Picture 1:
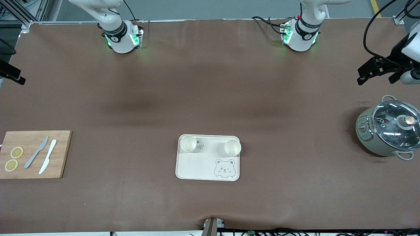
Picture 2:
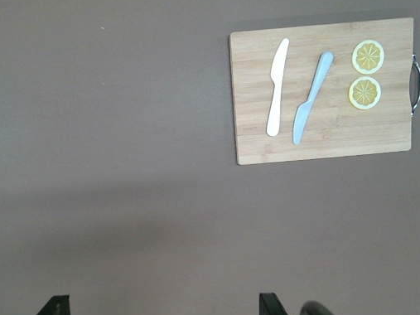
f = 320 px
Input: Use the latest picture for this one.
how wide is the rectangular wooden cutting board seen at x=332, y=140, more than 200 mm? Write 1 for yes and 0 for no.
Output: 1
